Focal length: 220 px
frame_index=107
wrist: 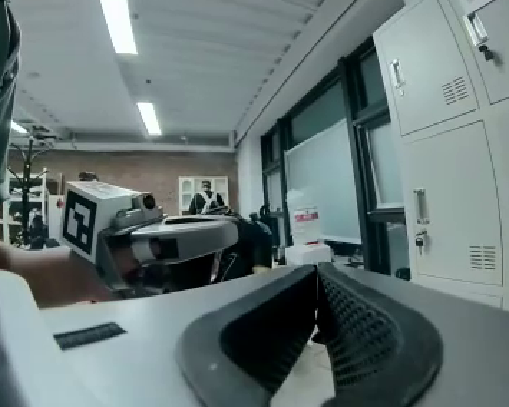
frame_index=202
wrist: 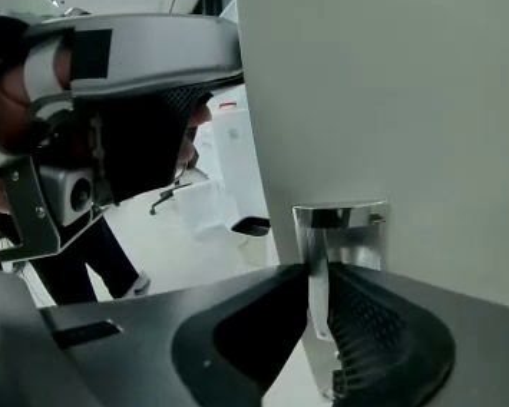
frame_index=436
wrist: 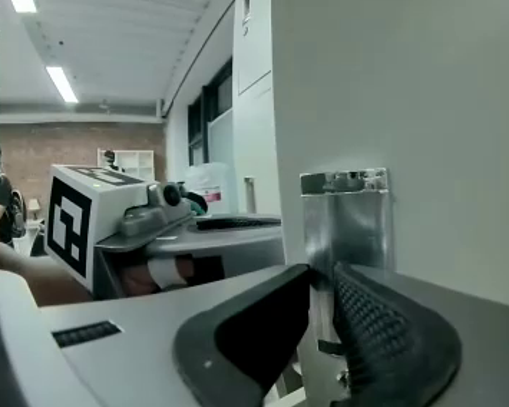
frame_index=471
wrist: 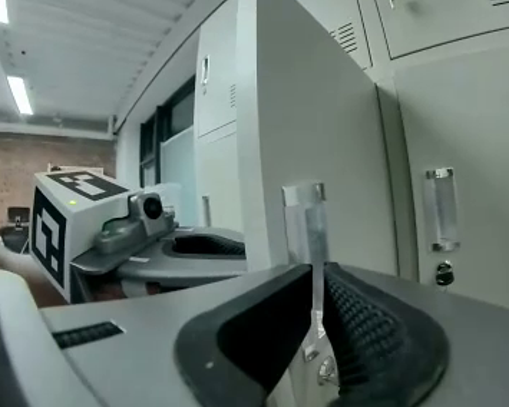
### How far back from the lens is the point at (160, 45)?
Around 206.2 cm.

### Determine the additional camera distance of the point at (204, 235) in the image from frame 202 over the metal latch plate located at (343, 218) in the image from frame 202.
152.0 cm.

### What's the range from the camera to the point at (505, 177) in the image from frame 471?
Close to 14.2 cm.

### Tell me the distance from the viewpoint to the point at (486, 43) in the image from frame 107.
Its depth is about 22.6 cm.

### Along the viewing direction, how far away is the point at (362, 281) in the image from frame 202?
About 8.5 cm from the camera.

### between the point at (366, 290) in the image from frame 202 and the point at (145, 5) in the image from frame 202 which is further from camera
The point at (145, 5) in the image from frame 202 is the more distant one.

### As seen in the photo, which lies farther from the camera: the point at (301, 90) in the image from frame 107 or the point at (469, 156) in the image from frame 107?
The point at (301, 90) in the image from frame 107 is more distant.

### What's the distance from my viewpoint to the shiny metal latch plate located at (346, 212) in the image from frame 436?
Its depth is about 10.2 cm.

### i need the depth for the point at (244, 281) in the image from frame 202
9.8 cm.

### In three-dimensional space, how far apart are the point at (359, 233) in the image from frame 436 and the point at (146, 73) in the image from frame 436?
Roughly 391.4 cm in a straight line.

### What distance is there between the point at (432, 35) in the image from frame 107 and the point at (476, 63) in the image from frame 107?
Estimated: 18.1 cm.

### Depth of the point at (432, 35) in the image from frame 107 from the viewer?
35.9 cm from the camera.

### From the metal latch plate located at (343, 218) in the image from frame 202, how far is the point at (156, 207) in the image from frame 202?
Estimated: 249.7 cm.

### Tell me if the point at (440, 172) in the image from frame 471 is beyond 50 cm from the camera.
No

